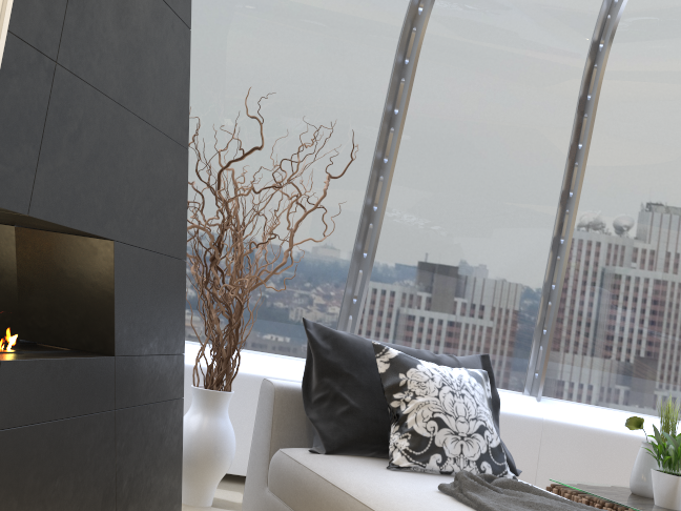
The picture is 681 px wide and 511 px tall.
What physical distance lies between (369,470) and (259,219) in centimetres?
237

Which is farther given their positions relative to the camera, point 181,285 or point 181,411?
point 181,411

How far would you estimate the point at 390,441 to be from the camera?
12.7ft

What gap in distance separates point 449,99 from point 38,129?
3.54 m

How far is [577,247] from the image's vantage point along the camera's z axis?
595cm

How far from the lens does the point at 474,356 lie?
461cm

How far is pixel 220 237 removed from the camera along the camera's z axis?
4.49m

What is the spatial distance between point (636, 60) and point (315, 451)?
3185 millimetres

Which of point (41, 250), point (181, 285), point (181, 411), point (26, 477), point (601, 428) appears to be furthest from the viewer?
point (601, 428)

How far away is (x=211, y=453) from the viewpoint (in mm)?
4551

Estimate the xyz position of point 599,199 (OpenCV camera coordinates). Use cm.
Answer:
(161, -35, 585)

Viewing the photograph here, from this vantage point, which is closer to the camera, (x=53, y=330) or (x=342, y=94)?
(x=53, y=330)

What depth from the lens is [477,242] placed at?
5917 millimetres

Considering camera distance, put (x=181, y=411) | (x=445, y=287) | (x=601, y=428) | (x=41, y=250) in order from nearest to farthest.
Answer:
(x=41, y=250)
(x=181, y=411)
(x=601, y=428)
(x=445, y=287)

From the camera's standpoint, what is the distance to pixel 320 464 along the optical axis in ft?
12.4

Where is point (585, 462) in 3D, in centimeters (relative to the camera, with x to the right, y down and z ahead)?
(143, 121, 555)

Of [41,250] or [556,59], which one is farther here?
[556,59]

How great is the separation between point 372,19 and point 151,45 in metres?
2.50

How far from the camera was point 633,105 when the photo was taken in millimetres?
5680

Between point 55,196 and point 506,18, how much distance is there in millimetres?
3592

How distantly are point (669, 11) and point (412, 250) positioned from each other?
80.4 inches

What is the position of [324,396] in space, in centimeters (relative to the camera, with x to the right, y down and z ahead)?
(-7, 62, 413)

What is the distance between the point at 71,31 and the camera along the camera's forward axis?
263 cm
